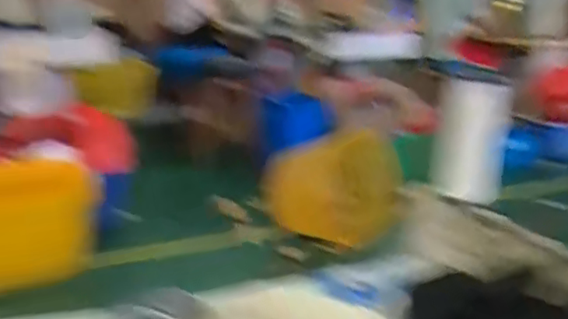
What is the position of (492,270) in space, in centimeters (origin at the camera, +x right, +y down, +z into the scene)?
(20.3, 10.8, 58.8)

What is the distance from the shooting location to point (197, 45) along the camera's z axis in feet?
9.391

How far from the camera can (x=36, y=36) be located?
241.3 centimetres

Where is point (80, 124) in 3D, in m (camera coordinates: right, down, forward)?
(-0.948, -0.165, 2.813)

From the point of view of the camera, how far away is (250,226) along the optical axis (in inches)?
112.82

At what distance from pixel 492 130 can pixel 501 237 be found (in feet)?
0.404

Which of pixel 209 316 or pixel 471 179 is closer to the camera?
pixel 209 316

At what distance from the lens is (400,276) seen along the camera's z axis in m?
0.676

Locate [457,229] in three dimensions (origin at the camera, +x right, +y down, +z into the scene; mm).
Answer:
(187, 76, 649)

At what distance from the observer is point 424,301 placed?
0.609 metres

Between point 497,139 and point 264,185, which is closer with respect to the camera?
point 497,139

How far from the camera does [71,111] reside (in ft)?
9.127

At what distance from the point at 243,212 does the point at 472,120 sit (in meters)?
2.256

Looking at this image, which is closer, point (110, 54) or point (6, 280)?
point (6, 280)

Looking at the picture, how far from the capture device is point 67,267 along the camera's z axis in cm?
229.0

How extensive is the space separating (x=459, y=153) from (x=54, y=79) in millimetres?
2291

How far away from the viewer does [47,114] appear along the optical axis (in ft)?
8.980

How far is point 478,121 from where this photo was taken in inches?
25.16

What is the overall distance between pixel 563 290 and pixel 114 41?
243.8cm

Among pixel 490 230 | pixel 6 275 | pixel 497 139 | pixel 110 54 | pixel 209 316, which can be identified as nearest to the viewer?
pixel 209 316

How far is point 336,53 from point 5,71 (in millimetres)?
1449

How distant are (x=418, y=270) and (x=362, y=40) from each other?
7.569 feet

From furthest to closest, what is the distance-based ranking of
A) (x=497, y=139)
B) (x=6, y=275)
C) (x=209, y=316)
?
(x=6, y=275) → (x=497, y=139) → (x=209, y=316)
